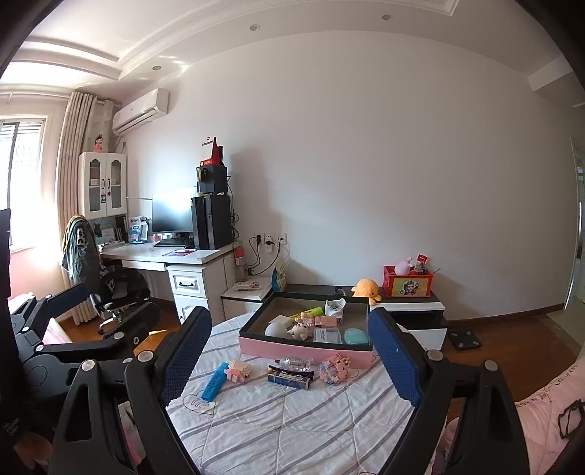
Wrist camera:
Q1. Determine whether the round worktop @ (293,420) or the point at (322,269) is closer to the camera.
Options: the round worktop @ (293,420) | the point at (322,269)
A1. the round worktop @ (293,420)

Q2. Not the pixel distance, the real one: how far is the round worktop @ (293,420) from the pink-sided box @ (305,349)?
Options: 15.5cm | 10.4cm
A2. 15.5cm

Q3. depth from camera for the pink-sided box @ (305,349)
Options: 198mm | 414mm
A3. 414mm

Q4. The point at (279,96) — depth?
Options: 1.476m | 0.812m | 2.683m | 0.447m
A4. 1.476m

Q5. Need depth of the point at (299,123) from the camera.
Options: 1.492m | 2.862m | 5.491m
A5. 1.492m

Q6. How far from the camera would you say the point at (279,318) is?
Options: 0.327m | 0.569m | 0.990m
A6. 0.569m

